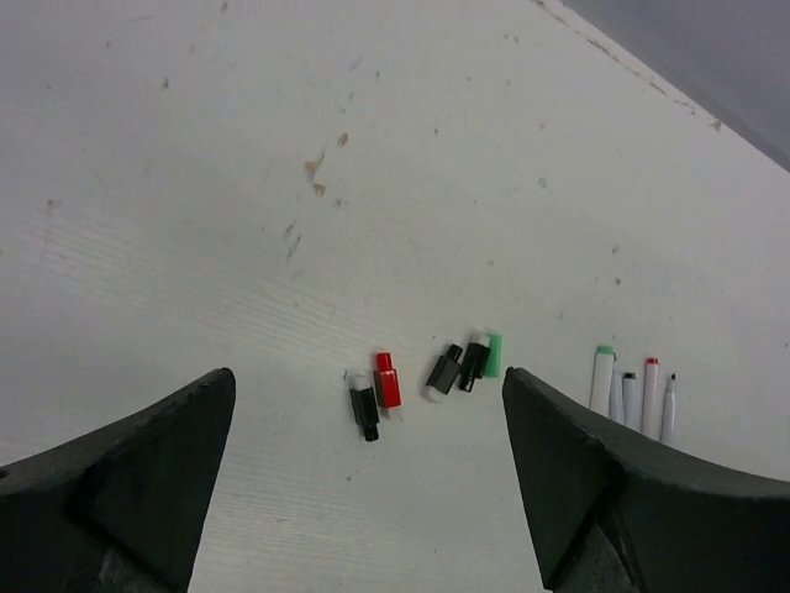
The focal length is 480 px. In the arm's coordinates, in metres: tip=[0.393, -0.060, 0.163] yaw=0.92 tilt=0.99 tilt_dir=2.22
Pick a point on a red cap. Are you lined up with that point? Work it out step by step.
Red cap: pixel (388, 381)
Spot straight below the gripper: (287, 363)
Error right in the image ≈ 0.060 m
Error up in the image ≈ -0.012 m
Image right, in the arm's axes = (cos(yaw), sin(yaw)) = (cos(0.92), sin(0.92)) = (0.606, 0.796)
Image up, in the arm's axes = (-sin(yaw), cos(yaw)) = (-0.796, 0.606)
Move = error right × image right + error up × image up = 0.060 × (0.606, 0.796) + (-0.012) × (-0.796, 0.606) = (0.046, 0.040) m
New position = tip + move = (0.393, -0.060) + (0.046, 0.040) = (0.439, -0.020) m
Distance to move = √(0.046² + 0.040²) = 0.061 m
Lined up (within 0.02 m)? 0.061 ≥ 0.02, so no
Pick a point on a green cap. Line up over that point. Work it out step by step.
Green cap: pixel (494, 353)
Spot straight below the gripper: (287, 363)
Error right in the image ≈ 0.142 m
Error up in the image ≈ 0.005 m
Image right, in the arm's axes = (cos(yaw), sin(yaw)) = (cos(0.92), sin(0.92)) = (0.606, 0.796)
Image up, in the arm's axes = (-sin(yaw), cos(yaw)) = (-0.796, 0.606)
Move = error right × image right + error up × image up = 0.142 × (0.606, 0.796) + 0.005 × (-0.796, 0.606) = (0.082, 0.116) m
New position = tip + move = (0.393, -0.060) + (0.082, 0.116) = (0.475, 0.056) m
Distance to move = √(0.082² + 0.116²) = 0.142 m
Lined up to begin with (within 0.02 m)? 0.142 ≥ 0.02, so no
